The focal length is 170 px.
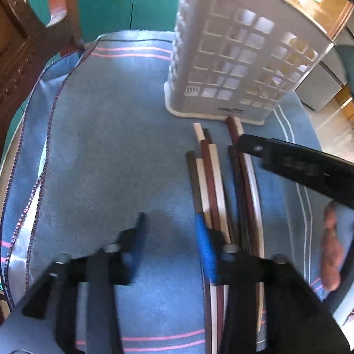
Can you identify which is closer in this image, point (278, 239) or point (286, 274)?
point (286, 274)

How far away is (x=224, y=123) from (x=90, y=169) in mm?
150

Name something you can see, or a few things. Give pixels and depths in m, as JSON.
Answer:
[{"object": "blue striped cloth", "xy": [101, 152], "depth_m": 0.137}]

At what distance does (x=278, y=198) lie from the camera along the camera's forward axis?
157 mm

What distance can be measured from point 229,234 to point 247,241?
0.071 ft

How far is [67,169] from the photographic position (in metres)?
0.12

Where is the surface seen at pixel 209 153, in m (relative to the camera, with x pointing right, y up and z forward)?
(0.031, 0.023, 0.157)

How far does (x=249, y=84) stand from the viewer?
14.2 cm

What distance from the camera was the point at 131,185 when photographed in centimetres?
13.5

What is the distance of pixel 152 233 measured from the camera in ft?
0.41

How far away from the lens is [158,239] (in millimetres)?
125

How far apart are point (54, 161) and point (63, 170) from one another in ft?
0.04

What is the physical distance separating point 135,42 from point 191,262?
11.34 inches

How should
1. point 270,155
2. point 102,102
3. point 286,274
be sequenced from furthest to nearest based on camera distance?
1. point 102,102
2. point 270,155
3. point 286,274

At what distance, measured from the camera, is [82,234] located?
0.350 feet

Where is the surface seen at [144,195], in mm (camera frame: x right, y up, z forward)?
(-27, -15, 135)

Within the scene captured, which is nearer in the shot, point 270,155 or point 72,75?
point 270,155

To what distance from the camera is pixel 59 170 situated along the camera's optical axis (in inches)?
4.60
